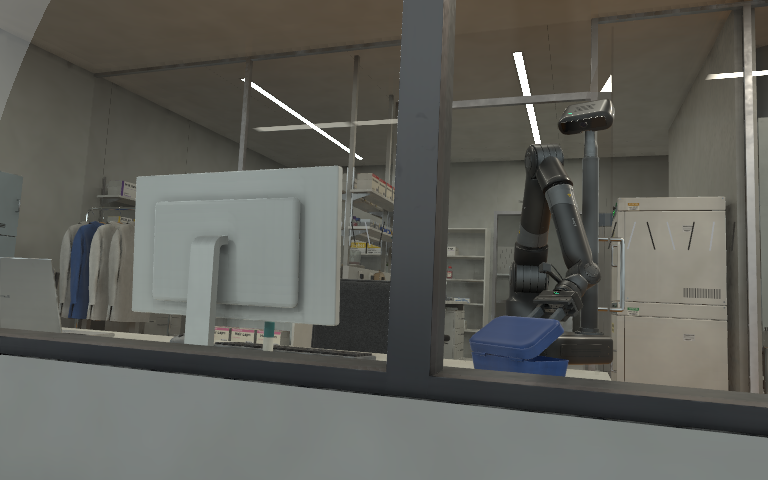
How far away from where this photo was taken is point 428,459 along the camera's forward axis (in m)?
0.702

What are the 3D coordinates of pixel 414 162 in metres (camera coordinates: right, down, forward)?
(0.042, -0.106, 0.762)

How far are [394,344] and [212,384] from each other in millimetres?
283

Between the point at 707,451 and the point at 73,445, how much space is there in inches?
35.12

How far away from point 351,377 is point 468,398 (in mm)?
160

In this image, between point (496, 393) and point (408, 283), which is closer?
point (496, 393)

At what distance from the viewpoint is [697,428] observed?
62.0 centimetres

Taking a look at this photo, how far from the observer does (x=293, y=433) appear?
30.11 inches

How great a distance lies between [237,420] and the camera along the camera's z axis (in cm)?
79.5

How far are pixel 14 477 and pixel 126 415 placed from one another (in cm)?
24.9

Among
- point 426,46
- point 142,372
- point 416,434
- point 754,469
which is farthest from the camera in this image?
point 142,372

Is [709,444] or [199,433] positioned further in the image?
[199,433]

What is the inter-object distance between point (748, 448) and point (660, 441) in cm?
8.5

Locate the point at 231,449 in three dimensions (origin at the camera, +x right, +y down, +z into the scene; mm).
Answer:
(-216, 297, 793)

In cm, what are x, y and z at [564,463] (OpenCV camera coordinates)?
(21.0, 26.0, 65.0)

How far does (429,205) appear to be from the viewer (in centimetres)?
74.9

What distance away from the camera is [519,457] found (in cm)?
66.7

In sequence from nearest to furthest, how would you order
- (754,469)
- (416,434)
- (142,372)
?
1. (754,469)
2. (416,434)
3. (142,372)

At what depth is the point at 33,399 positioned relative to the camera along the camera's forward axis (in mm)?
921

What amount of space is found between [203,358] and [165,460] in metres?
0.158

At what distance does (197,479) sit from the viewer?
31.69 inches

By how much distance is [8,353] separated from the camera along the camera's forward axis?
96.4cm

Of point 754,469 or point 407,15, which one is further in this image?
point 407,15
